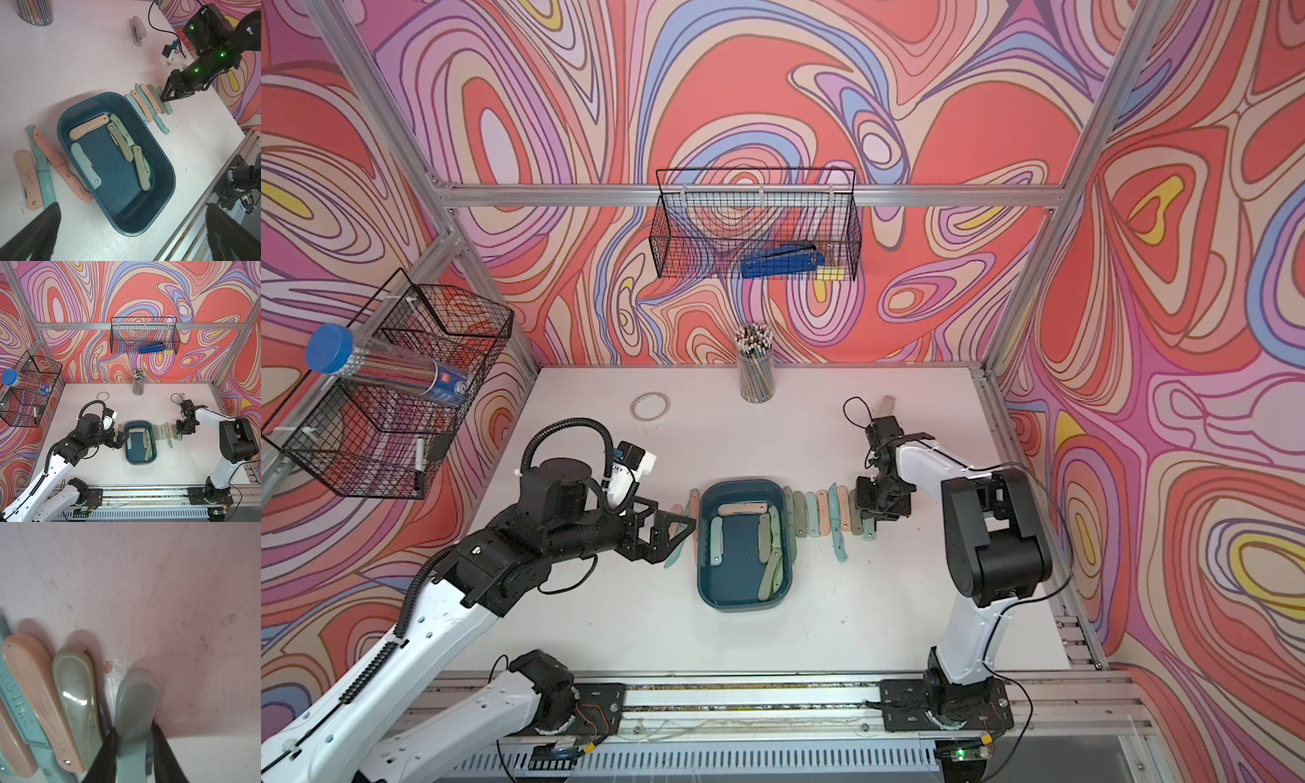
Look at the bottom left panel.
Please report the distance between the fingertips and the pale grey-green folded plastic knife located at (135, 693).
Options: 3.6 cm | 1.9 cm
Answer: 3.6 cm
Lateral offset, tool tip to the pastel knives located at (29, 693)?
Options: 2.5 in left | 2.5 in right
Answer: 2.5 in left
